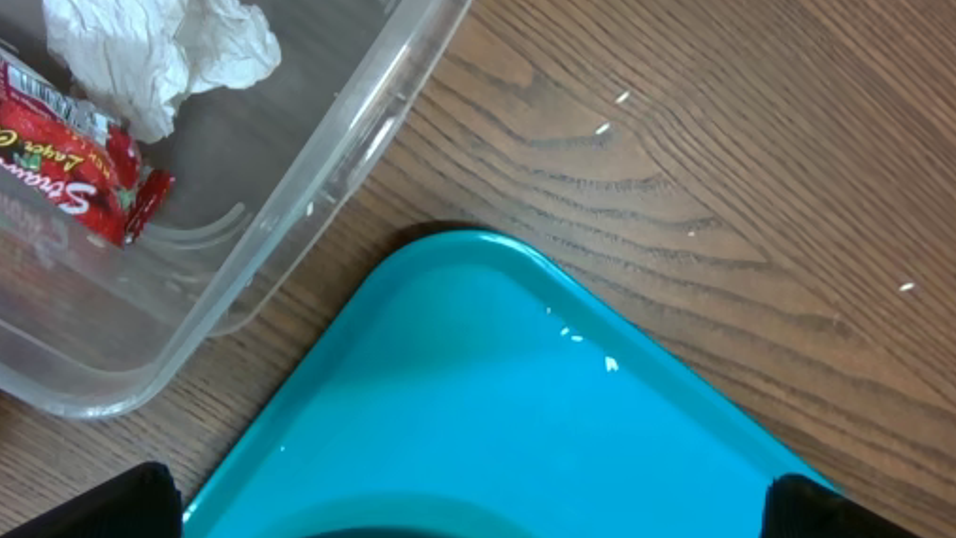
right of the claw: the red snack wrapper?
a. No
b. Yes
a
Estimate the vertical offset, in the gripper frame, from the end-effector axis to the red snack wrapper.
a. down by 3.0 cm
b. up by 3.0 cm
b
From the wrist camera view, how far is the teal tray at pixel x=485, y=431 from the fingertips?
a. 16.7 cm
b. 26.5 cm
a
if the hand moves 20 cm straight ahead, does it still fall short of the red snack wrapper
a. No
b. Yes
a
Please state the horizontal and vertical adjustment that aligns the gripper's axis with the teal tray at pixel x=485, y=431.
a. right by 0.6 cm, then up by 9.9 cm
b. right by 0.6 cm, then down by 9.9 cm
b
